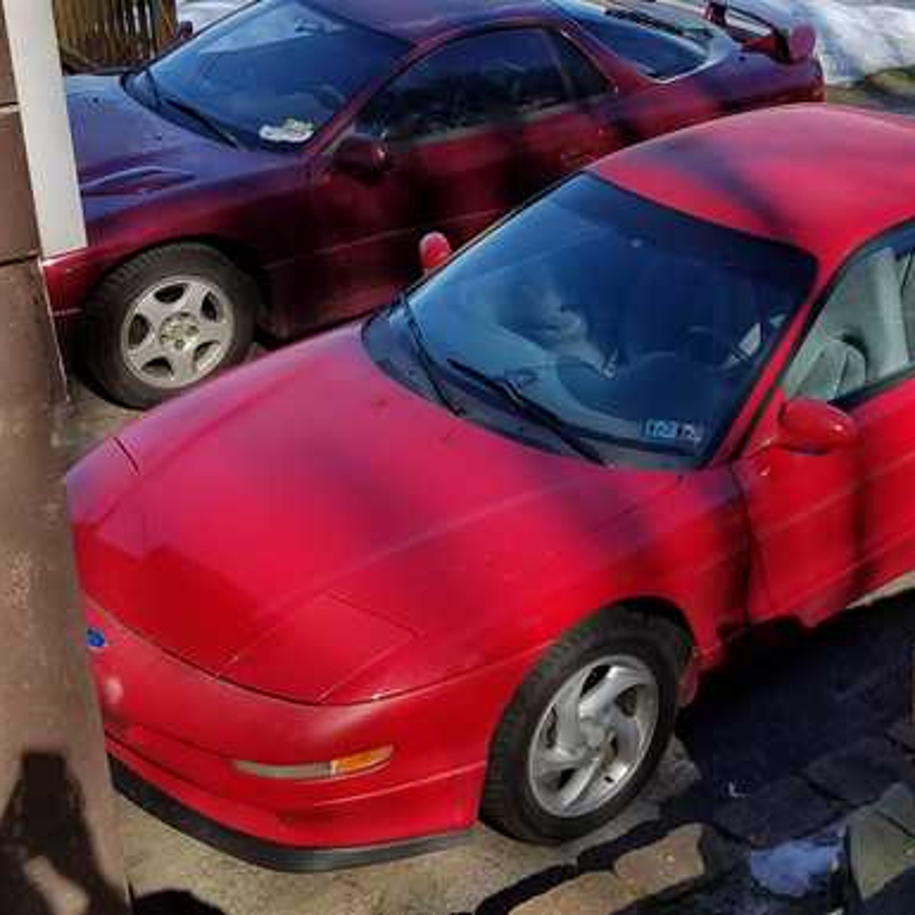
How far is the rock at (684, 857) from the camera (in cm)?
429.3
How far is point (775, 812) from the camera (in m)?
4.66
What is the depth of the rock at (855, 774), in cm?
482.2
